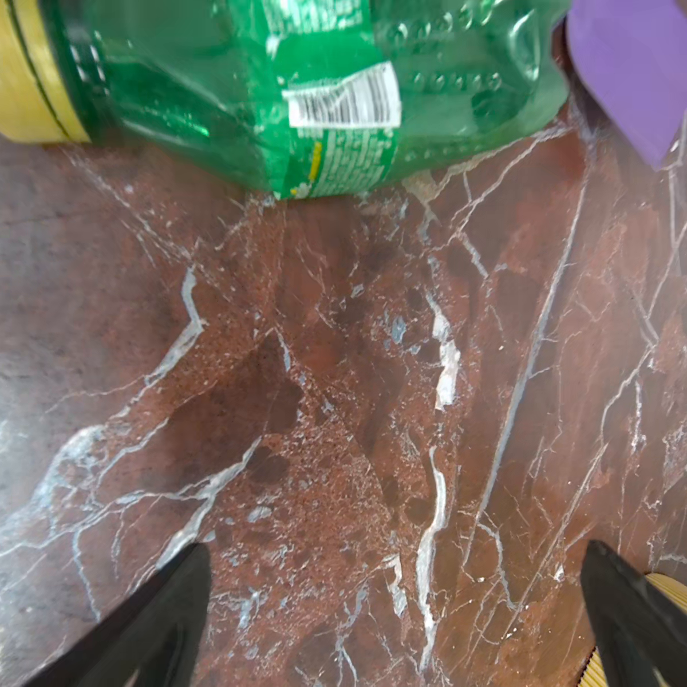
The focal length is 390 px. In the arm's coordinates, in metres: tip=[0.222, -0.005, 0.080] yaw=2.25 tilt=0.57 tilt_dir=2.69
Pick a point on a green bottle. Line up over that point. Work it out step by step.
Green bottle: pixel (312, 98)
Going straight down, the gripper lands at: (295, 438)
Offset right in the image ≈ -0.001 m
Offset up in the image ≈ 0.105 m
Image right, in the arm's axes = (cos(yaw), sin(yaw)) = (cos(2.25), sin(2.25)) = (-0.628, 0.778)
Image up, in the arm's axes = (-sin(yaw), cos(yaw)) = (-0.778, -0.628)
Move = offset right · image right + offset up · image up = -0.001 · (-0.628, 0.778) + 0.105 · (-0.778, -0.628) = (-0.081, -0.067) m
Goal = tip + move = (0.222, -0.005) + (-0.081, -0.067) = (0.141, -0.072) m
Distance to move = √((-0.081)² + (-0.067)²) = 0.105 m
Lined up already (within 0.02 m)? 0.105 ≥ 0.02, so no
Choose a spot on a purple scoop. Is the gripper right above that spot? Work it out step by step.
Purple scoop: pixel (640, 58)
Going straight down, the gripper lands at: (295, 438)
Offset right in the image ≈ 0.180 m
Offset up in the image ≈ 0.156 m
Image right, in the arm's axes = (cos(yaw), sin(yaw)) = (cos(2.25), sin(2.25)) = (-0.628, 0.778)
Image up, in the arm's axes = (-sin(yaw), cos(yaw)) = (-0.778, -0.628)
Move = offset right · image right + offset up · image up = 0.180 · (-0.628, 0.778) + 0.156 · (-0.778, -0.628) = (-0.234, 0.042) m
Goal = tip + move = (0.222, -0.005) + (-0.234, 0.042) = (-0.012, 0.037) m
Distance to move = √((-0.234)² + 0.042²) = 0.238 m
Lined up (within 0.02 m)? 0.238 ≥ 0.02, so no
